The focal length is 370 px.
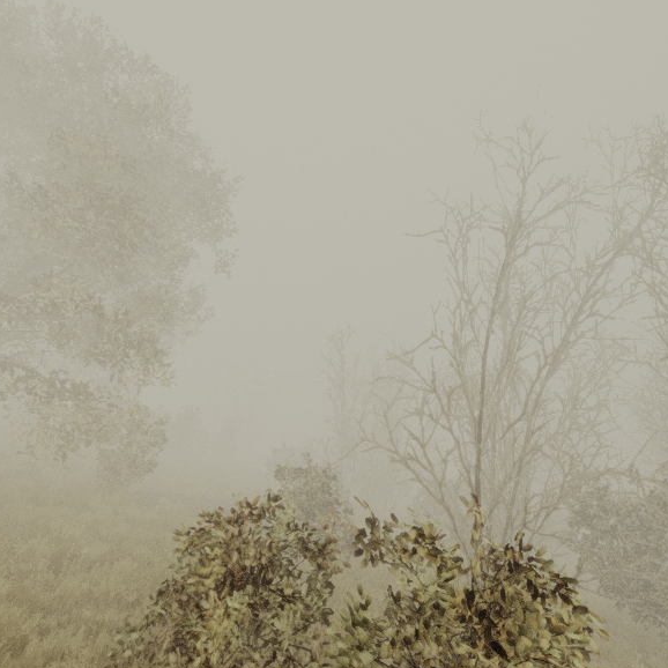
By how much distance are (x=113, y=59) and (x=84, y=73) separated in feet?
3.91

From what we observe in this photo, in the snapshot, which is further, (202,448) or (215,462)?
(202,448)

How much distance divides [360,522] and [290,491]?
8.56m

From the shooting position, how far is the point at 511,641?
3.13 m

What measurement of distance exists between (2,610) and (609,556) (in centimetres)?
1379

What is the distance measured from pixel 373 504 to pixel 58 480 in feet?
52.4

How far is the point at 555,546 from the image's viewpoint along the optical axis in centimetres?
2537

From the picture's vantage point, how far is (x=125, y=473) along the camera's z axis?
496 inches

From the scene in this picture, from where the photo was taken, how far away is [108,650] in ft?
15.8

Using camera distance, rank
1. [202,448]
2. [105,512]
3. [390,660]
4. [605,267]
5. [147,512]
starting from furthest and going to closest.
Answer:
[202,448] > [147,512] > [105,512] > [605,267] > [390,660]

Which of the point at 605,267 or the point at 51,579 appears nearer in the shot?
the point at 51,579

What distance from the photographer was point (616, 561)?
34.9 feet

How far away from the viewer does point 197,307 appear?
17032 millimetres

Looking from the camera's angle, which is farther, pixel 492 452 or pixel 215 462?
pixel 215 462

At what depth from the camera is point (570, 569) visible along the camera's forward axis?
58.2ft

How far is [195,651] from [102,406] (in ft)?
83.3

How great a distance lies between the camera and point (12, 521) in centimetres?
779

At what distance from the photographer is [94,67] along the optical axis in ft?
36.5

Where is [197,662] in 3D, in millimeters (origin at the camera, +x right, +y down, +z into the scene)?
(-1076, 2587, 3032)

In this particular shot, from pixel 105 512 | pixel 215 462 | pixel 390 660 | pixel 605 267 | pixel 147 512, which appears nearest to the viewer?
pixel 390 660

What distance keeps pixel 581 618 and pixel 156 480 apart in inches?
635
